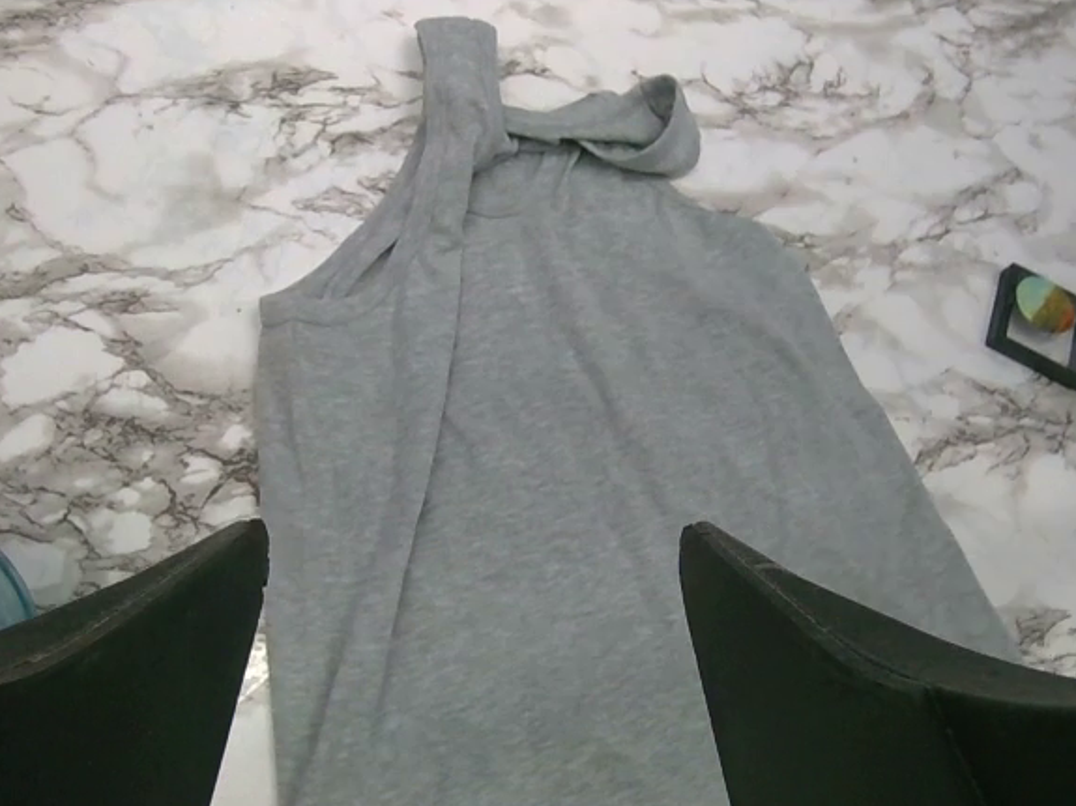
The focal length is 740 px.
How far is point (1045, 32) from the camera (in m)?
0.607
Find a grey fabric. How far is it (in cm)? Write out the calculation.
Location: (554, 363)
Endpoints: (262, 465), (896, 442)
Span in the image = √((896 - 262)² + (465 - 442)²) = 634 px
Physical span ≈ 37.6 cm
Depth = focal length · physical span / span in the image = 740 · 37.6 / 634 = 43.9 cm
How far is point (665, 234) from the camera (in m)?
0.469
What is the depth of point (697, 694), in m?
0.383
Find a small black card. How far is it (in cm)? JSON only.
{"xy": [1041, 326], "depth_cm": 48.7}
